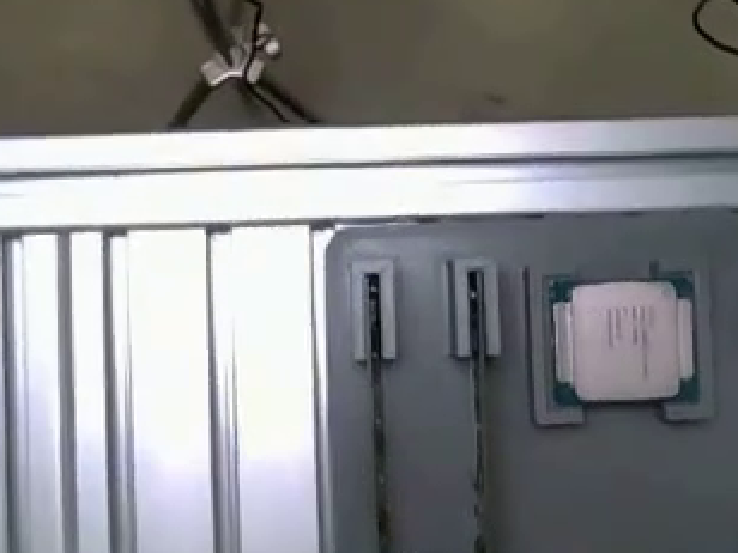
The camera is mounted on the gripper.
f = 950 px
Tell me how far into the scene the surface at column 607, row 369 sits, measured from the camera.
around 334mm
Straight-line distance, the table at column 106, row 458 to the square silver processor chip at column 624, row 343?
around 194mm
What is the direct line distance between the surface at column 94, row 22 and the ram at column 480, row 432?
around 1044mm
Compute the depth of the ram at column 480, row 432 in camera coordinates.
around 338mm
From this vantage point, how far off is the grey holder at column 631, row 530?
around 342mm
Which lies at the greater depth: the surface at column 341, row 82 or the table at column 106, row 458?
the surface at column 341, row 82
